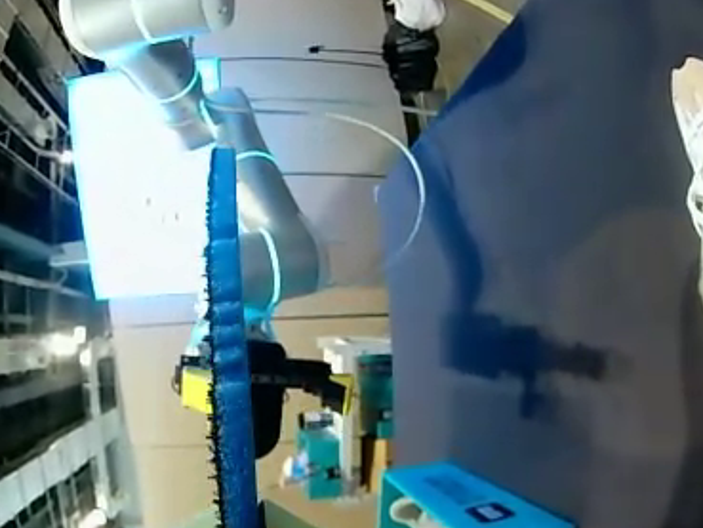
The z-distance from the camera to the spot at <48, 439> is 411 cm.
Depth-wise, the spot at <321, 305> exceeds the spot at <138, 174> by 81 cm.
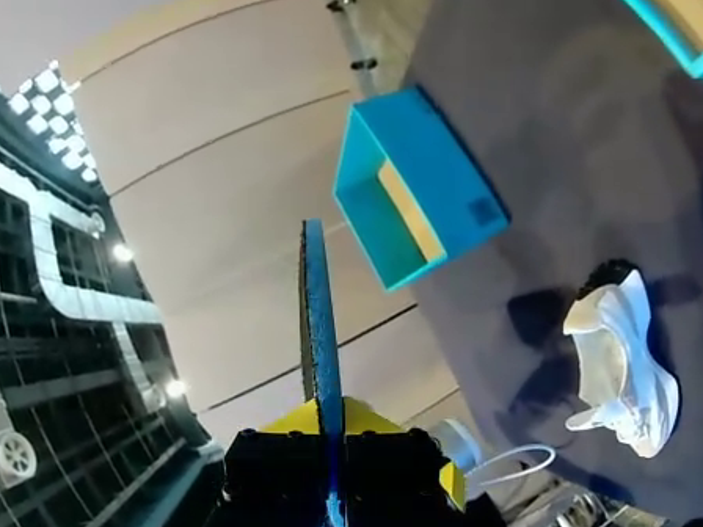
The z-distance from the camera to the spot at <126, 518> is 319 cm.
Depth-wise, the spot at <254, 319> exceeds the spot at <413, 286> by 74 cm.
